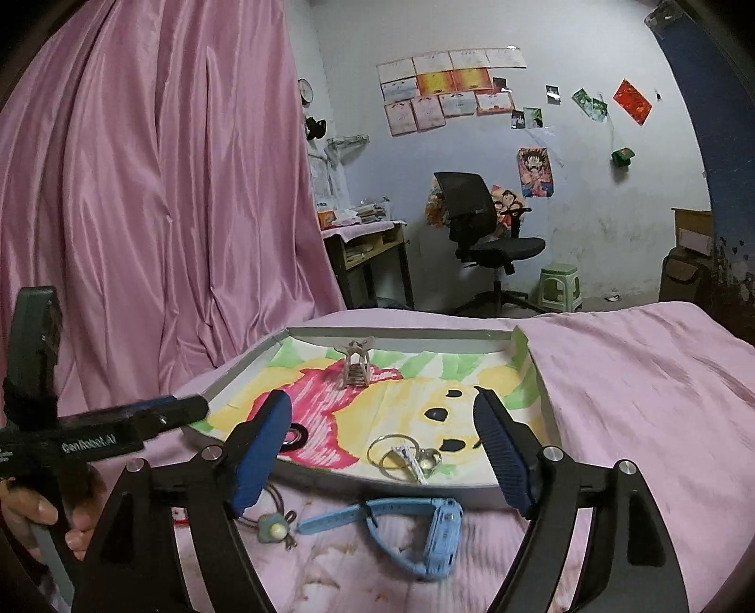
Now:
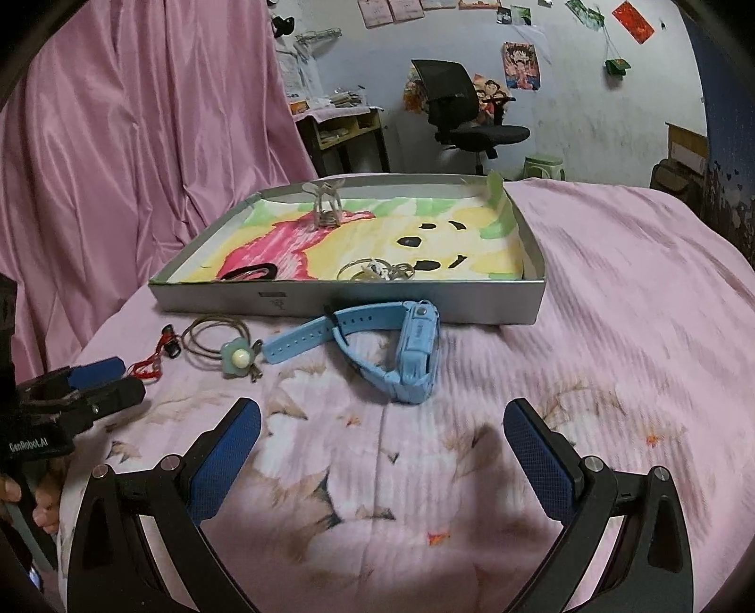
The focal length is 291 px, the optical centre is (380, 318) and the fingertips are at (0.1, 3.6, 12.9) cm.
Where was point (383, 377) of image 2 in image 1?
[411, 568]
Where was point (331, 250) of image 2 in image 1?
[359, 417]
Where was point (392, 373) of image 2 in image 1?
[419, 565]
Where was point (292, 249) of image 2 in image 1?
[322, 408]
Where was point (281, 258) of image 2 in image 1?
[311, 419]
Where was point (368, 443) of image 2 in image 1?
out of view
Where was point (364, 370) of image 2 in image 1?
[394, 559]
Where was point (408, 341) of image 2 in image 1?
[435, 544]
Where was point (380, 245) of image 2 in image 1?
[408, 420]
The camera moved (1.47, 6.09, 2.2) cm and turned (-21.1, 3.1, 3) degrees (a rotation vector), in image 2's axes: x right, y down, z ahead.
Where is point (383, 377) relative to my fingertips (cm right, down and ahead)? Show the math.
Match in image 1: (411, 568)
Lens distortion: too large to triangulate
Depth ≈ 14.2 cm
Right of the camera = (x − centre x) × depth / focal length = (383 − 380) × 14.2 / 291 = 0.1 cm
Down from the camera = (y − centre y) × depth / focal length = (377 − 318) × 14.2 / 291 = 2.9 cm
Offset = (right, down, depth) − fingertips = (0.1, 2.9, 14.2) − (0.1, 3.6, 12.9) = (0.0, -0.7, 1.3) cm
Would closing now pinch that exact spot? maybe
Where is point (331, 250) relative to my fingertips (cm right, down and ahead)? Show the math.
Match in image 1: (359, 417)
Lens distortion: too large to triangulate
Depth ≈ 27.7 cm
Right of the camera ≈ -4.8 cm
Down from the camera ≈ -6.7 cm
Offset = (right, down, depth) − fingertips = (-4.8, -6.7, 27.7) − (0.1, 3.6, 12.9) = (-4.9, -10.3, 14.8) cm
Would closing now pinch that exact spot? no
